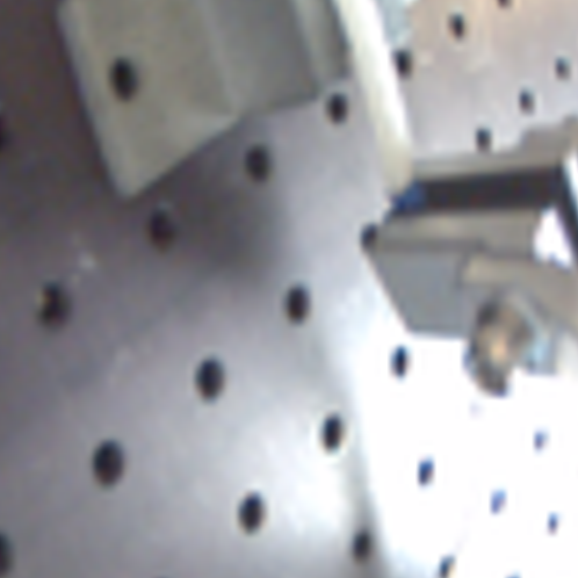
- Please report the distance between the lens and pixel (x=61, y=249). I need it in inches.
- about 4.9 in
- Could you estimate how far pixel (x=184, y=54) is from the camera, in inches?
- about 5.3 in
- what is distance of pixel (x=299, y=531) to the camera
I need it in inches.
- about 6.3 in
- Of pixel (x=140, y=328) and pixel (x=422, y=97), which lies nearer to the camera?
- pixel (x=140, y=328)
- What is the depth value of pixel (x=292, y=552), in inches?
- about 6.3 in
